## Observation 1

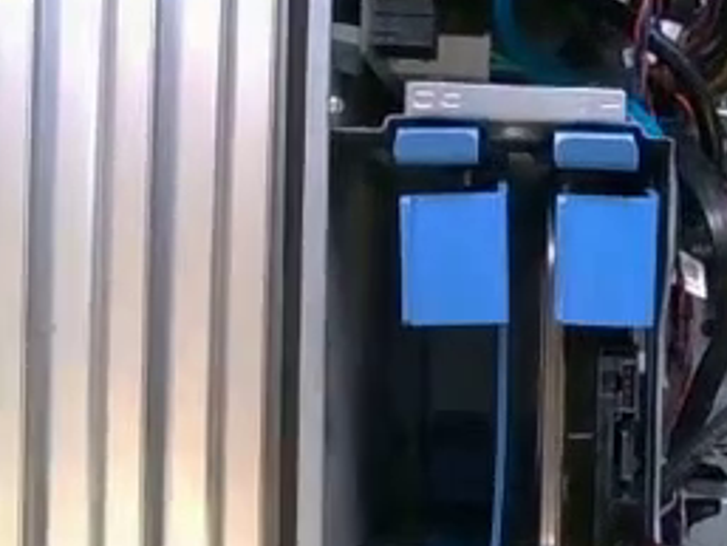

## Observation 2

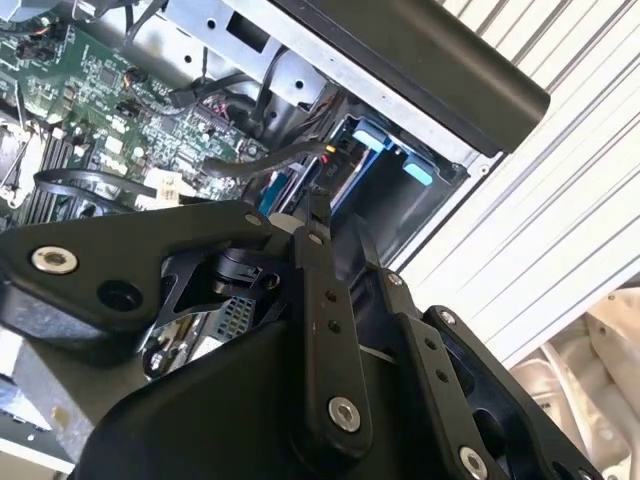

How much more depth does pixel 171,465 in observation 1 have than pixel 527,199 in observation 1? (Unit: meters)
about 0.161 m

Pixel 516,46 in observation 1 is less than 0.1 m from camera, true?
no

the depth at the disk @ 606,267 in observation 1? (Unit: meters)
about 0.219 m

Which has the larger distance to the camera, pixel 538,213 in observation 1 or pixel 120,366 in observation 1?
pixel 120,366 in observation 1

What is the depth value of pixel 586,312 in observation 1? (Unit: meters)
about 0.219 m

